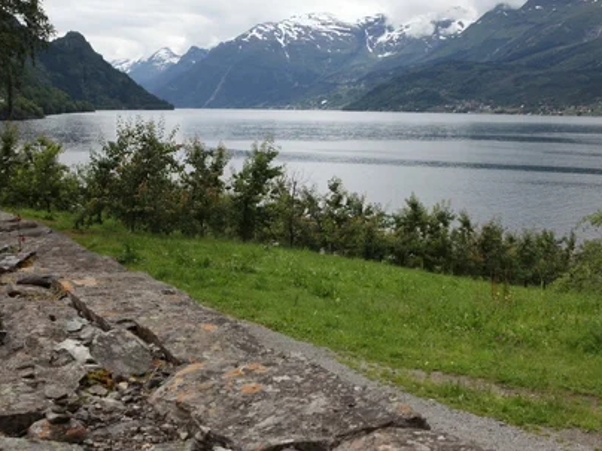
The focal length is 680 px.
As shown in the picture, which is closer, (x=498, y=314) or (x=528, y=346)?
(x=528, y=346)

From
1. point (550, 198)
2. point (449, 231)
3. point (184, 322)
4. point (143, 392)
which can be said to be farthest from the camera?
point (550, 198)

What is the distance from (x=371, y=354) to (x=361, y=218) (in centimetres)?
2226

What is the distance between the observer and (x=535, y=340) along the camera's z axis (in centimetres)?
1205

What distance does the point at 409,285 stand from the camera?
18295 mm

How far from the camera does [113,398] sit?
15.4 feet

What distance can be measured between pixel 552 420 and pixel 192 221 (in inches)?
729

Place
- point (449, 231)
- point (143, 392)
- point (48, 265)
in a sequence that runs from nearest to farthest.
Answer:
point (143, 392) < point (48, 265) < point (449, 231)

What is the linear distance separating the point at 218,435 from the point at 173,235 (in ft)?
65.3

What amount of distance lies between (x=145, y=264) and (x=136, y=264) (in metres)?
0.22

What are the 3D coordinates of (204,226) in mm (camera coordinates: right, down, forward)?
(-3802, 57, 26876)

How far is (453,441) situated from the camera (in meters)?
3.88

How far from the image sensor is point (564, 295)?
60.2 feet

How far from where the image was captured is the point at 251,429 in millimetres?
4099

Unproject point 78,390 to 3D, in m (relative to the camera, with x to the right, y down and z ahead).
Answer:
(-1.52, 1.13, 4.65)

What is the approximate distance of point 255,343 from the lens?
18.5 feet

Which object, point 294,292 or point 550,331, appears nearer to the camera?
point 550,331

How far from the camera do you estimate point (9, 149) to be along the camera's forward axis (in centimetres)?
2779

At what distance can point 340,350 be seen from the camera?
36.6 ft

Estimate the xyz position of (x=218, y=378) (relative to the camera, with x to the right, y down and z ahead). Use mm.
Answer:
(-580, 1076, 4779)

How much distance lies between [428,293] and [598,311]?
12.9 feet

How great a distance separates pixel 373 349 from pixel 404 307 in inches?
135

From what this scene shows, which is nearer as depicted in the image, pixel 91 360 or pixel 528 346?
pixel 91 360
